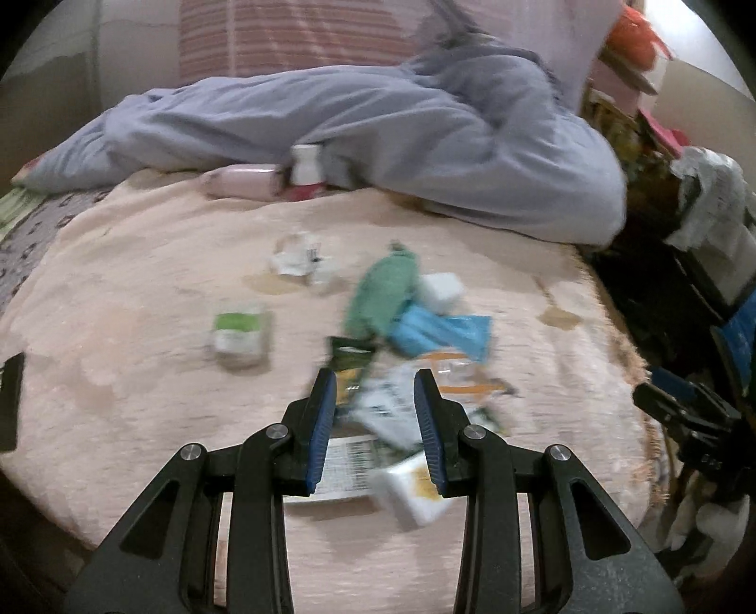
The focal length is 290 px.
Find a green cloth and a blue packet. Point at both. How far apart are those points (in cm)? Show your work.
Green cloth: at (383, 293), depth ~ 29.1 cm
Blue packet: at (440, 333), depth ~ 29.7 cm
Gap across the image ~ 7.2 cm
Depth gap = 29.7 - 29.1 = 0.6 cm
Distance = sqrt(gap across the image**2 + depth gap**2) = sqrt(7.2**2 + 0.6**2) = 7.2 cm
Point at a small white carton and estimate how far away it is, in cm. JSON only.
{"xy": [416, 491], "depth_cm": 15.1}
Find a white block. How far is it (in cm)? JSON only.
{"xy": [440, 291], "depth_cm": 31.4}
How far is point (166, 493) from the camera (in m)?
0.050
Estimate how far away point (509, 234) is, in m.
0.408
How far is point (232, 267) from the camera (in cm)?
34.9
